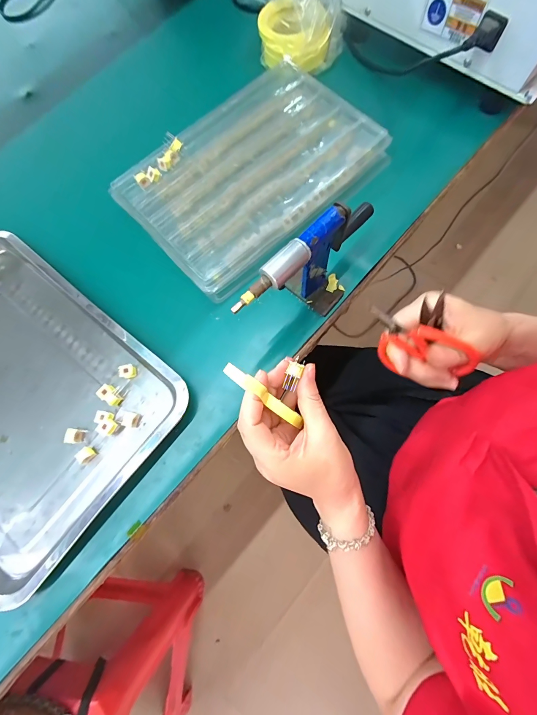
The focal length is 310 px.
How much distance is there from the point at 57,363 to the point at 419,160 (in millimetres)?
649

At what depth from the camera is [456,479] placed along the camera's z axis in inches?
9.17

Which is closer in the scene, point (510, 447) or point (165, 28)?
point (510, 447)

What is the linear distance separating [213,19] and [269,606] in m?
1.465

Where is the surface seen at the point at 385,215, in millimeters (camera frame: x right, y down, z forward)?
(238, -288, 623)

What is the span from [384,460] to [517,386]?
19.6 centimetres

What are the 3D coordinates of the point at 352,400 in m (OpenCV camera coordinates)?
(0.146, 0.075, 0.535)

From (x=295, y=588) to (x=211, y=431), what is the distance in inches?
38.20

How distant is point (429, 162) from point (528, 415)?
0.494 metres

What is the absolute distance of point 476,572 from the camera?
0.630 feet

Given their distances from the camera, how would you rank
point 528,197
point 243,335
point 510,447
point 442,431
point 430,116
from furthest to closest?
1. point 528,197
2. point 430,116
3. point 243,335
4. point 442,431
5. point 510,447

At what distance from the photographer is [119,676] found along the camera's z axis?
59.6 centimetres

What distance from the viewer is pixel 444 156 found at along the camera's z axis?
1.677ft

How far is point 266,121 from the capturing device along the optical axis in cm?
44.0

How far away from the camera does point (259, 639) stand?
36.84 inches

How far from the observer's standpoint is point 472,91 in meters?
0.430

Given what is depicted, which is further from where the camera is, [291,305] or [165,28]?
[165,28]

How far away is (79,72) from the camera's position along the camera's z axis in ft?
1.781

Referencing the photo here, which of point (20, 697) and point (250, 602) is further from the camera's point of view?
point (250, 602)

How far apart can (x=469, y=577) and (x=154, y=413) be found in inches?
12.59

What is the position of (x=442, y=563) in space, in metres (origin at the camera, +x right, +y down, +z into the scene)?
(0.120, 0.143, 0.212)

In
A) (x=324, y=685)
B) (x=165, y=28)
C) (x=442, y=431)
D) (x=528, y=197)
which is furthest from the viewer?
(x=528, y=197)

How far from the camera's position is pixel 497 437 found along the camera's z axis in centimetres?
22.6
